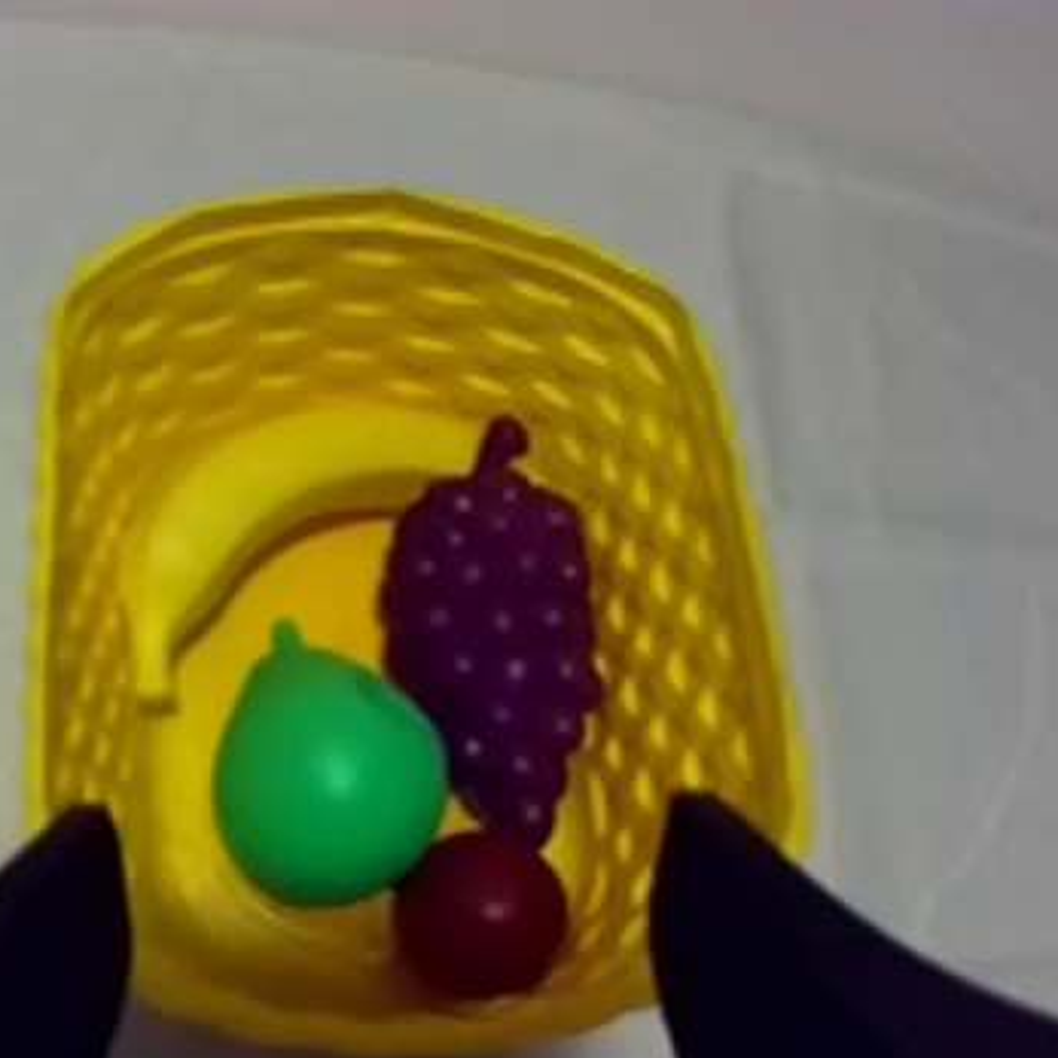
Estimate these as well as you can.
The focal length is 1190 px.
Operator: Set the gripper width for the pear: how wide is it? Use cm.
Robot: Around 6.1 cm, I'd say.
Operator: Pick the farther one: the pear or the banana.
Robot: Looks like the banana.
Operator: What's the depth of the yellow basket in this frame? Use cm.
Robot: The depth is 32.1 cm.
